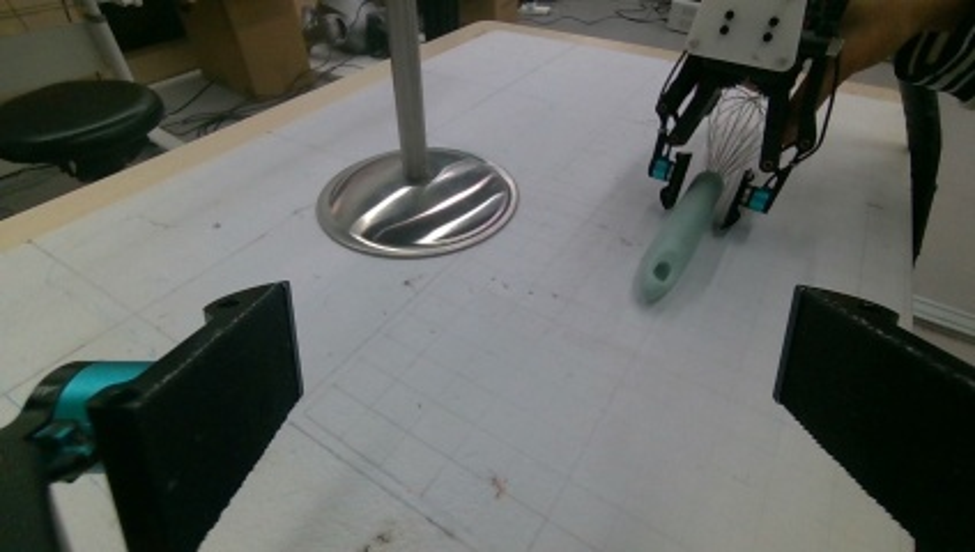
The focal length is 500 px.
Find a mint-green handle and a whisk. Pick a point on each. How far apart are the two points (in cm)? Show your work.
Mint-green handle: pixel (668, 256), depth ≈ 29.1 cm
Whisk: pixel (736, 118), depth ≈ 48.1 cm
Difference in the image plane ≈ 19.6 cm
Depth difference = 48.1 - 29.1 = 19.0 cm
Distance = √(difference in the image plane² + depth difference²) = √(19.6² + 19.0²) = 27.3 cm
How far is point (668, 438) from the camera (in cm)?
22.6
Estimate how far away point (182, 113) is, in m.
1.870
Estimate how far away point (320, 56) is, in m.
2.236
